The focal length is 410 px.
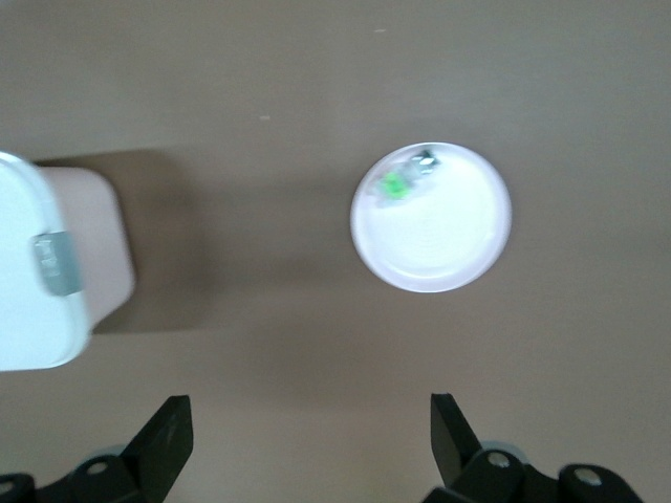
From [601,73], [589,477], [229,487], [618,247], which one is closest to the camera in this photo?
[589,477]

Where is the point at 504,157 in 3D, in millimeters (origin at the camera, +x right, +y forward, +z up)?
(198, 480, 113)

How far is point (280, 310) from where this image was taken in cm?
56.5

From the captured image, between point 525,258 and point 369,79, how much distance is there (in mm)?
291

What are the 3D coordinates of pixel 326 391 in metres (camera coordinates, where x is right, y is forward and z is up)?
(-0.017, 0.588, -0.201)

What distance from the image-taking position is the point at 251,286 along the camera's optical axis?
0.561 m

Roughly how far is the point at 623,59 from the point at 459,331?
1.198ft

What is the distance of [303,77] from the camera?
0.483 m

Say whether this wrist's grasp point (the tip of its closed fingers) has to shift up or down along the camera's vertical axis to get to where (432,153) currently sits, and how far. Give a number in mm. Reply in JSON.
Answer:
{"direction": "up", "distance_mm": 177}

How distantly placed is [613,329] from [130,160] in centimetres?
66.7

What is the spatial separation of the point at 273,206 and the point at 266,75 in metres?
0.159

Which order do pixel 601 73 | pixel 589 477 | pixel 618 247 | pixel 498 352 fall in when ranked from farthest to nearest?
pixel 498 352 → pixel 618 247 → pixel 601 73 → pixel 589 477

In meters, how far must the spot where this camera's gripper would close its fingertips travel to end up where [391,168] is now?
0.359

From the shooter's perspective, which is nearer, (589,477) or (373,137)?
(589,477)

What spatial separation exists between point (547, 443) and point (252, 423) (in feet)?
1.413

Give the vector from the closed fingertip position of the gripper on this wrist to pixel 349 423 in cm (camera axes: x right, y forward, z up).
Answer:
(2.8, 43.4, -19.3)

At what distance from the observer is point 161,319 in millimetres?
591

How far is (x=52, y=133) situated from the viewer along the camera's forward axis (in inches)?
21.18

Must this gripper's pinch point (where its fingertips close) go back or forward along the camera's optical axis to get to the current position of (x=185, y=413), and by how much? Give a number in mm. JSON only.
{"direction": "back", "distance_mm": 19}

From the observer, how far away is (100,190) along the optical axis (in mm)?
510

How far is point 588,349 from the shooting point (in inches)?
20.69

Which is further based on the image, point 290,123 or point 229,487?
point 229,487

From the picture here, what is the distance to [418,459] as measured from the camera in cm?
59.9

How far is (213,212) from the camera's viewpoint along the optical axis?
21.25 inches

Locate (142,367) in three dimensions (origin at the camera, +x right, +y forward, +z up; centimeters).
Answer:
(-30.0, 61.7, -17.5)

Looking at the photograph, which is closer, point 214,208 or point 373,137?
point 373,137

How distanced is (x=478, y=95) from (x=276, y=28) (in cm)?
24.9
